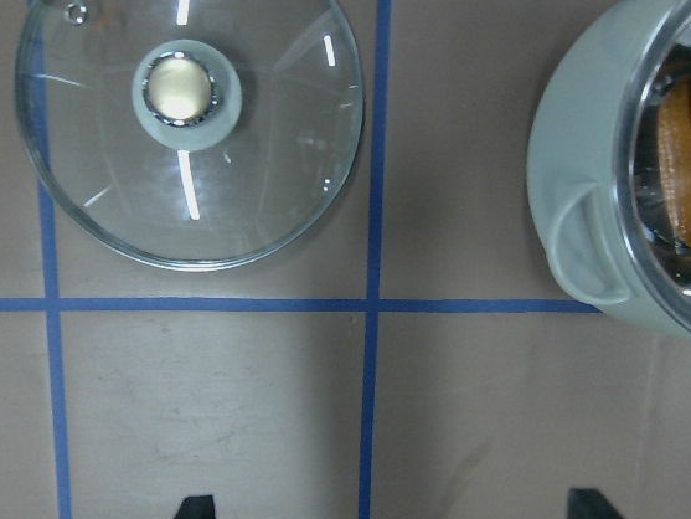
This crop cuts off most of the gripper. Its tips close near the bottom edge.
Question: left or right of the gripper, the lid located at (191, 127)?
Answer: left

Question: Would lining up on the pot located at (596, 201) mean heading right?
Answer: yes

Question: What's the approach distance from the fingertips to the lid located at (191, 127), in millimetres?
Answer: 218

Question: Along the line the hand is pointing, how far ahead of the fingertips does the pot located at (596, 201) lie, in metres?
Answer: 0.17

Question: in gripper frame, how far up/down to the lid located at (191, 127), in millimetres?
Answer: 144 up

